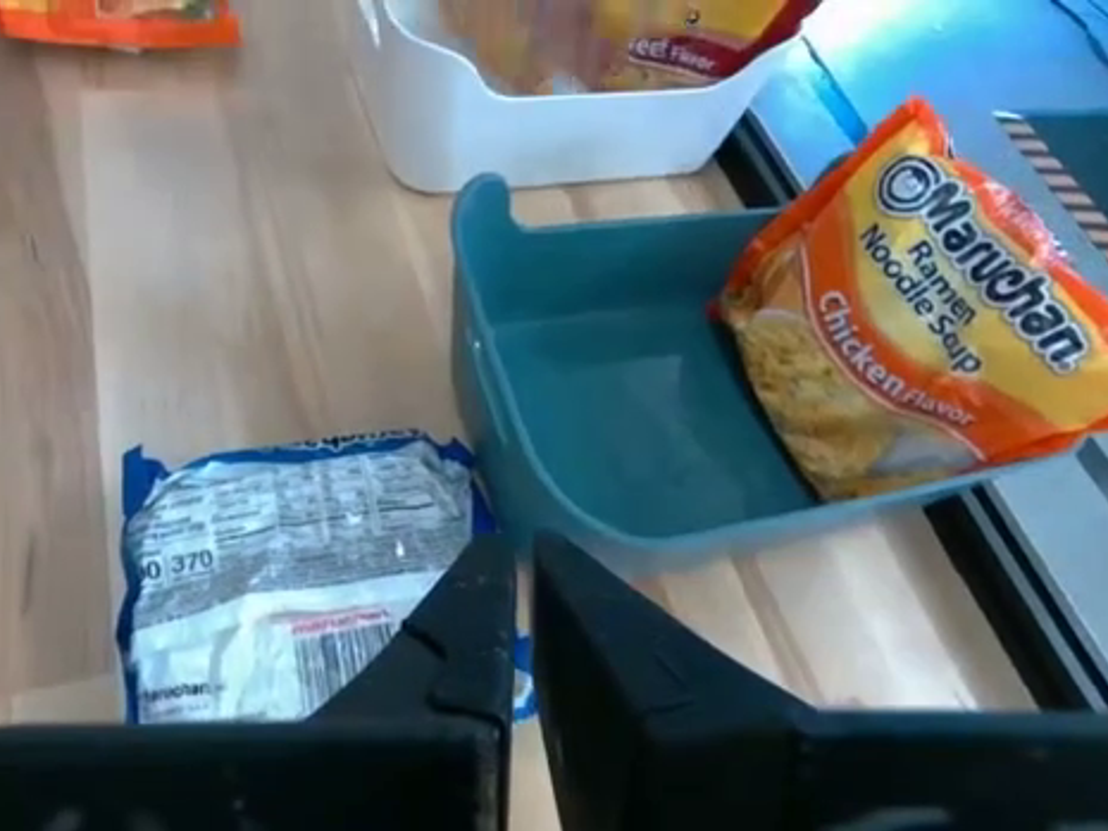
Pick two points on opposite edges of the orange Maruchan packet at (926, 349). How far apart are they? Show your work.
Real size ≈ 13.2 cm
Edges: (783, 214), (1040, 456)
Apparent size = sqrt((1040 - 783)^2 + (456 - 214)^2) = 353 px
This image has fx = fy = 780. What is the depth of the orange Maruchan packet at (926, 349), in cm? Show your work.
Depth = focal length * real size / apparent size = 780 * 13.2 / 353 = 29.2 cm
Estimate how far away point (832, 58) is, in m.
2.07
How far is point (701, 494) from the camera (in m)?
0.31
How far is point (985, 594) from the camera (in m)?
0.30
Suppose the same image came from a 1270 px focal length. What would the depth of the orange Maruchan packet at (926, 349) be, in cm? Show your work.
Depth = focal length * real size / apparent size = 1270 * 13.2 / 353 = 47.5 cm
